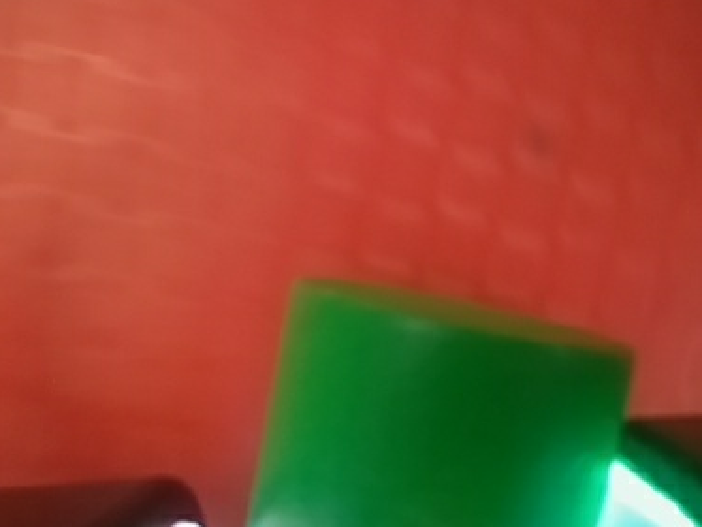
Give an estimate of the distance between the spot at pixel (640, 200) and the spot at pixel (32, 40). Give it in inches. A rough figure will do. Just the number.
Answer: 3
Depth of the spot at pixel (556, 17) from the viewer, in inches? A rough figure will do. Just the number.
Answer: 3
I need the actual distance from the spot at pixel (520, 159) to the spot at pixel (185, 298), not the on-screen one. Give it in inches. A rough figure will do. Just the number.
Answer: 2
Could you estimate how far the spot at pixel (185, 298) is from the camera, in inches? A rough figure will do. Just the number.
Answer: 3
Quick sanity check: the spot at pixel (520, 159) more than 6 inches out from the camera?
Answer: nope
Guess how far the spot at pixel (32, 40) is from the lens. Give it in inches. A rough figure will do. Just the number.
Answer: 3
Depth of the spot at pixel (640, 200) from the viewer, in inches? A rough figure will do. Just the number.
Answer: 3
